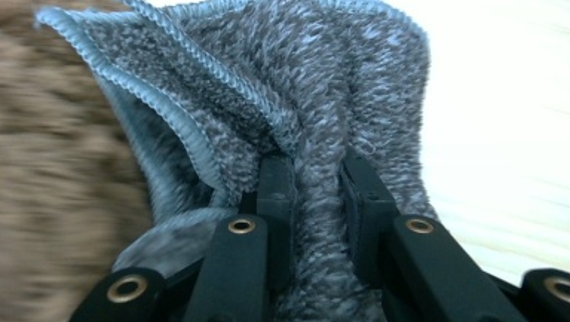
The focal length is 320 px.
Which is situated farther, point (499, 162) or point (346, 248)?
point (499, 162)

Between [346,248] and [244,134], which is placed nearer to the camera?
[346,248]

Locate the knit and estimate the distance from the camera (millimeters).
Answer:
[316,117], 99 millimeters

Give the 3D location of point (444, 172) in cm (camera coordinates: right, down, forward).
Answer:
(8.6, 0.6, 17.3)

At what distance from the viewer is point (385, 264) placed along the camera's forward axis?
0.08 meters

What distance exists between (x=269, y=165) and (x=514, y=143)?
15.8cm

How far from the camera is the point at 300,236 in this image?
3.42 inches

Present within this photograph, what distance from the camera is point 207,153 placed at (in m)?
0.10

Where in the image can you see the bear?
(34, 169)

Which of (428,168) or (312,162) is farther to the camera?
(428,168)

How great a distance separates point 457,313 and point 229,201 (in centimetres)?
6.8

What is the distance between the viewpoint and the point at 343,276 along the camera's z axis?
0.271 feet

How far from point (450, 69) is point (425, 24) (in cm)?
3.5

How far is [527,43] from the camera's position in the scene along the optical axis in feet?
0.66

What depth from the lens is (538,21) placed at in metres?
0.21

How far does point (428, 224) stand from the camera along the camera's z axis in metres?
0.07

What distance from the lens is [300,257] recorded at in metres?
0.09

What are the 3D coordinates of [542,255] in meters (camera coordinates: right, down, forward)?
(0.128, 0.047, 0.160)

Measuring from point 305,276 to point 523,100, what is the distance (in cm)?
18.3
